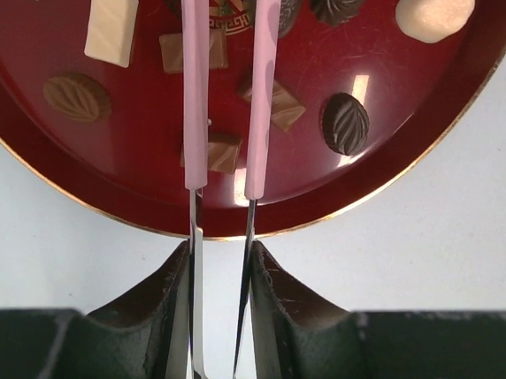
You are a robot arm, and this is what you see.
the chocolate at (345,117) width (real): 2.6 centimeters
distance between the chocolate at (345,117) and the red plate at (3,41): 19.6 centimeters
